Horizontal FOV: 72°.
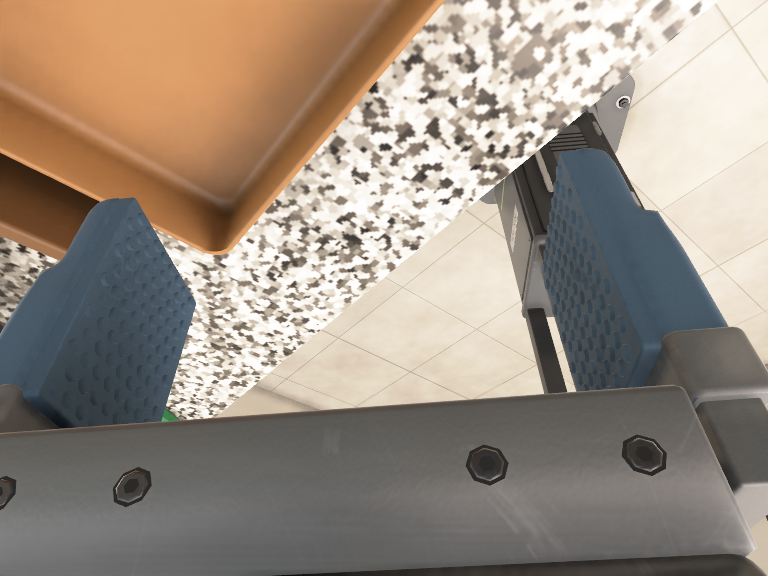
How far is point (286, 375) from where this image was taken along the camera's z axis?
1.78 metres

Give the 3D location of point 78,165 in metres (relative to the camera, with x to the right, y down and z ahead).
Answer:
(-0.122, -0.049, 0.211)

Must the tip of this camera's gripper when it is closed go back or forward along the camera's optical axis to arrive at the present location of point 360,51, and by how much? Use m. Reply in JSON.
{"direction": "forward", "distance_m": 0.064}

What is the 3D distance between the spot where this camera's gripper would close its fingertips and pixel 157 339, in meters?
0.05

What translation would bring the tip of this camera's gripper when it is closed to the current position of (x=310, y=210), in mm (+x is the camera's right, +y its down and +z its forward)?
(-30, -26, 135)

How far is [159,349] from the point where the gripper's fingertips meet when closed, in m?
0.05

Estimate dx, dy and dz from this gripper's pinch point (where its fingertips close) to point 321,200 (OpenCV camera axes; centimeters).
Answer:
(-2.4, -3.1, 13.0)

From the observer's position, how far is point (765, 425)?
0.223 ft

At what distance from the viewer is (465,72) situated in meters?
0.21

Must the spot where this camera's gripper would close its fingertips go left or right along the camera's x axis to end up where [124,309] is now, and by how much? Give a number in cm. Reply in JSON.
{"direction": "left", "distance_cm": 4.7}

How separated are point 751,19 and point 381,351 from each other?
1209mm

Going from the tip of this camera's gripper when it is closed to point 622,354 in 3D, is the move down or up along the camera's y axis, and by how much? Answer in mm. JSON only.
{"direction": "down", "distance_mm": 23}

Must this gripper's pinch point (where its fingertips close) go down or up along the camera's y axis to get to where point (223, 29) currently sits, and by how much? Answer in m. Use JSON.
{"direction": "up", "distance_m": 0.081}

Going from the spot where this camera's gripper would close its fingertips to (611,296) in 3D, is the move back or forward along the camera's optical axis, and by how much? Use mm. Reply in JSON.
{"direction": "back", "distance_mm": 41}

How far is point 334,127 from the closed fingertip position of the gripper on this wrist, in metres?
0.07

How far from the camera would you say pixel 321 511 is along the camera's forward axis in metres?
0.06

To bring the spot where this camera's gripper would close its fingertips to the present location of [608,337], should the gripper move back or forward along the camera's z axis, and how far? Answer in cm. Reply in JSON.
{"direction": "back", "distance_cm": 3.8}

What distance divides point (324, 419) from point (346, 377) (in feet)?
5.76

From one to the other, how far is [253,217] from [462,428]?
17.3 centimetres

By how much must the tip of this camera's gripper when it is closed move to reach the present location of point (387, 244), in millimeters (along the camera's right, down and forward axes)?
(9, -11, 153)
